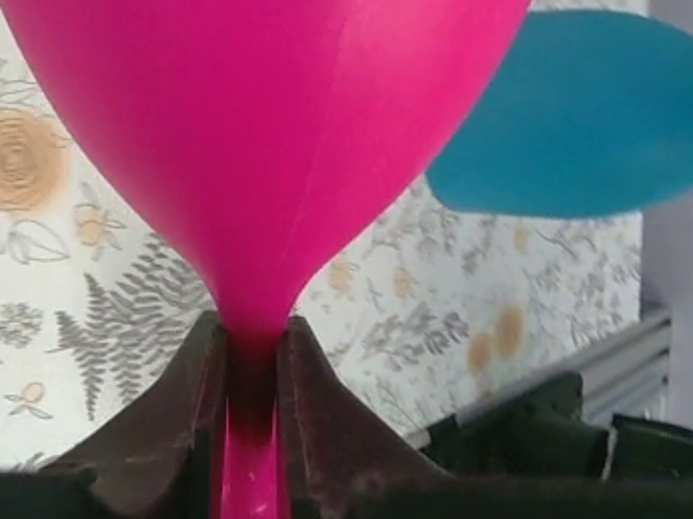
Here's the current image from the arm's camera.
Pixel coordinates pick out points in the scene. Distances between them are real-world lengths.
Input: I'm wondering how far the spot at pixel (683,181) is from the spot at pixel (145,247). Round it.
Output: 21 cm
Input: I'm wondering how far the spot at pixel (43,439) is from the spot at pixel (563,267). Round it.
Output: 44 cm
Input: I'm wondering how far the spot at pixel (411,259) is from the spot at pixel (213,49). Round it.
Output: 38 cm
Input: What's the distance to the spot at pixel (213,49) from the camera position? Round it.
Output: 9 cm
Input: Tell me the distance from the camera to the spot at pixel (145,247). Round it.
Output: 33 cm
Input: Depth to the spot at pixel (573,217), please. Round it.
Output: 30 cm
Input: What's the range from the camera to the spot at pixel (411,259)? Round it.
Output: 47 cm
Input: Say whether the spot at pixel (563,267) sits closer to the lens than the spot at pixel (43,439) does. (Y/N)
Output: N
